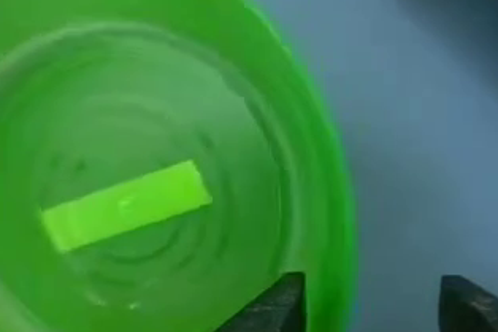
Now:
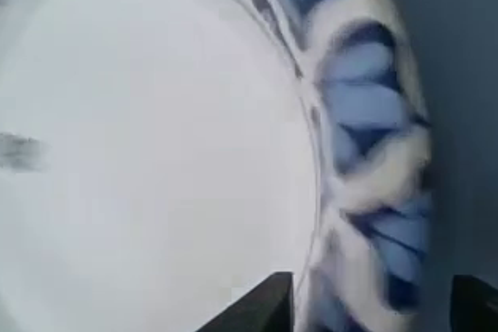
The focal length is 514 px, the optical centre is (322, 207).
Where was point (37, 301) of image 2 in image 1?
out of view
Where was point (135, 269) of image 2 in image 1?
out of view
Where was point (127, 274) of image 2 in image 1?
out of view
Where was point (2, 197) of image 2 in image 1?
out of view
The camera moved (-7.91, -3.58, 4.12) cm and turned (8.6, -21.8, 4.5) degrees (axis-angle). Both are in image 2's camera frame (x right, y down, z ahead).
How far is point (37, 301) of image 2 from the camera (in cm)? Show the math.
Same point in image 1: out of view, so can't triangulate
Estimated depth ≈ 16.2 cm
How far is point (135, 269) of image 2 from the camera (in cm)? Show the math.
Same point in image 1: out of view, so can't triangulate
Estimated depth ≈ 14.9 cm
